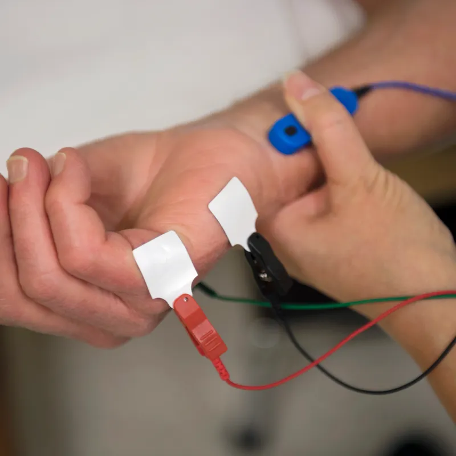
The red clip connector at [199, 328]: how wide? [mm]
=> That'd be about 11 millimetres.
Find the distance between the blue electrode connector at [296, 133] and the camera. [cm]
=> Looks like 35.1 centimetres.
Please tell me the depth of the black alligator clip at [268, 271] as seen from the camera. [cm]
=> Depth: 32.5 centimetres.
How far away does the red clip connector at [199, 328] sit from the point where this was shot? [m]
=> Looks like 0.303 metres.
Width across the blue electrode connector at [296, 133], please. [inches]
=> Close to 0.7 inches.
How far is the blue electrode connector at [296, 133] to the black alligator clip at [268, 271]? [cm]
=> Best guess: 7.7 centimetres.
